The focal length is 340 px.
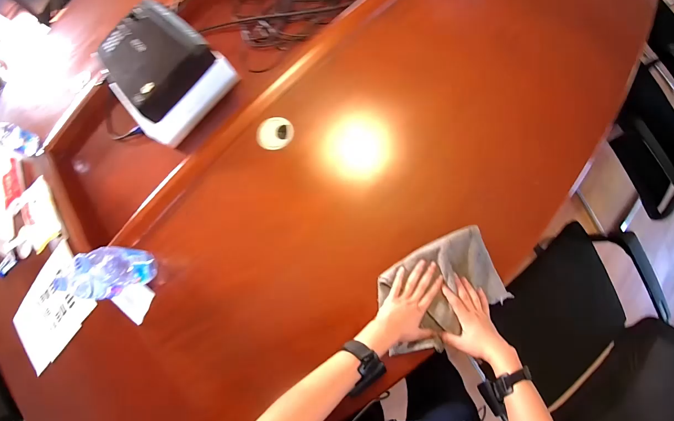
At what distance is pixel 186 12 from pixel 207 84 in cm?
32.5

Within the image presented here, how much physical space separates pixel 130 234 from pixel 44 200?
327mm

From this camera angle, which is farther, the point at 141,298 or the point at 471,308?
the point at 141,298

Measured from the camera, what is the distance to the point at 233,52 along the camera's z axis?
2.312 ft

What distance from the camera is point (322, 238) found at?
59.1 centimetres

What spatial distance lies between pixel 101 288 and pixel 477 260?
683mm

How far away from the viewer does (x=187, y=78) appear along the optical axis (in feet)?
1.804

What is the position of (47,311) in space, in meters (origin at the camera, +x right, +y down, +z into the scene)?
(-0.738, 0.283, 0.618)

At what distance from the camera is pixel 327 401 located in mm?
372

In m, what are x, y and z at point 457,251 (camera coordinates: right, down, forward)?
(0.202, 0.069, 0.539)

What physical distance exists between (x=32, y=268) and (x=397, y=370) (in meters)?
0.936

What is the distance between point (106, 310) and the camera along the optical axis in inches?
23.71

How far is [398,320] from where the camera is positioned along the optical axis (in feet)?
1.600

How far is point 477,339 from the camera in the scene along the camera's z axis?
1.589ft

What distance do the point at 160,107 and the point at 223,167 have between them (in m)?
0.173

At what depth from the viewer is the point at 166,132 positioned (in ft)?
2.115

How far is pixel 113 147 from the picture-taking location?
2.380 ft

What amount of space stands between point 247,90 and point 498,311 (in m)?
0.880

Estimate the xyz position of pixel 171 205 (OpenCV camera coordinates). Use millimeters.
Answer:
(-332, -8, 630)
